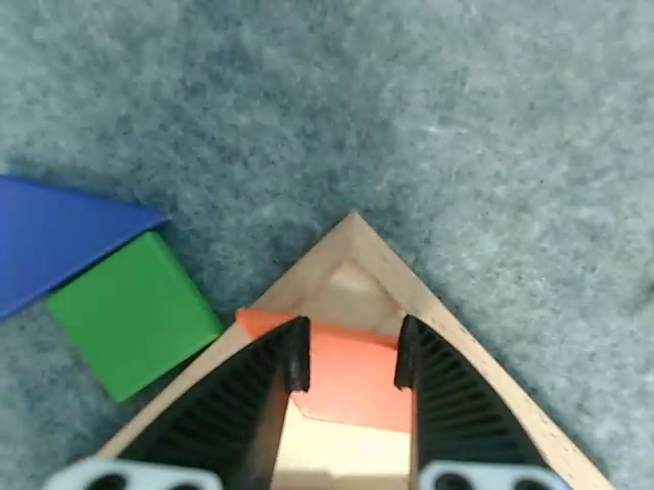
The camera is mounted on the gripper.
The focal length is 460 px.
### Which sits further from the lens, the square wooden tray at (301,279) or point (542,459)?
the square wooden tray at (301,279)

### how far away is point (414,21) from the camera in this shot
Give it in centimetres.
approximately 13.4 cm

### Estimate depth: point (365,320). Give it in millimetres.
approximately 137 mm

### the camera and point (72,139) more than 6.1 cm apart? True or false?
true

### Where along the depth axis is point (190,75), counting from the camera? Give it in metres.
approximately 0.133 m

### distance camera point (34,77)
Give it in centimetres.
approximately 13.1 cm

